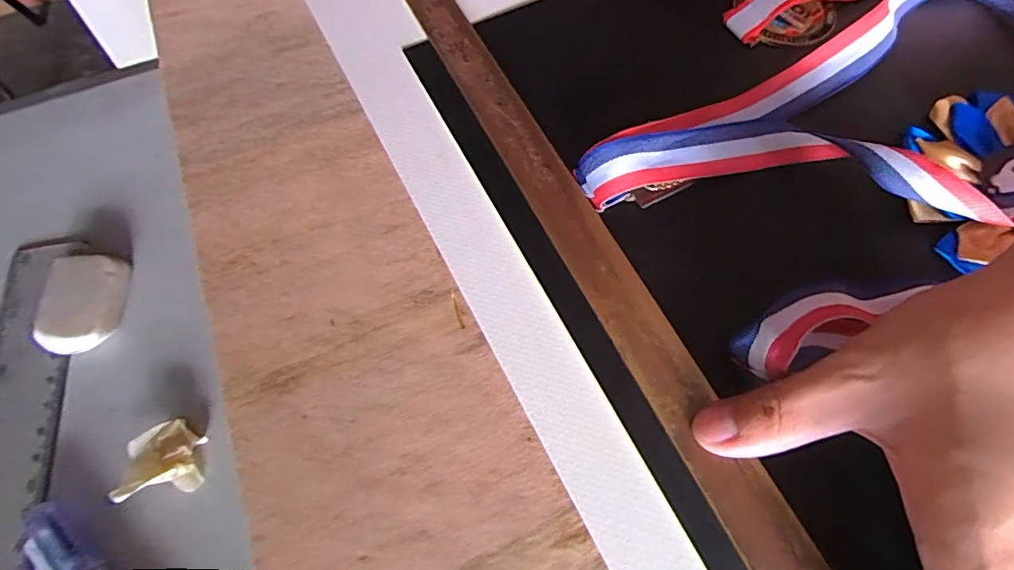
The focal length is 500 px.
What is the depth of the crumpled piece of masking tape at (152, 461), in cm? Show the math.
Endpoints: (109, 500), (207, 437)
Physical span ≈ 4.3 cm
Span in pixels = √((207 − 109)² + (500 − 437)²) = 117 px
Depth = focal length × physical span ÷ span in pixels = 500 × 4.3 ÷ 117 = 18.4 cm
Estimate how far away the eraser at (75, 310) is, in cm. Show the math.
Endpoints: (81, 254), (81, 353)
Physical span ≈ 4.1 cm
Span in pixels = 353 − 254 = 99 px
Depth = focal length × physical span ÷ span in pixels = 500 × 4.1 ÷ 99 = 20.7 cm
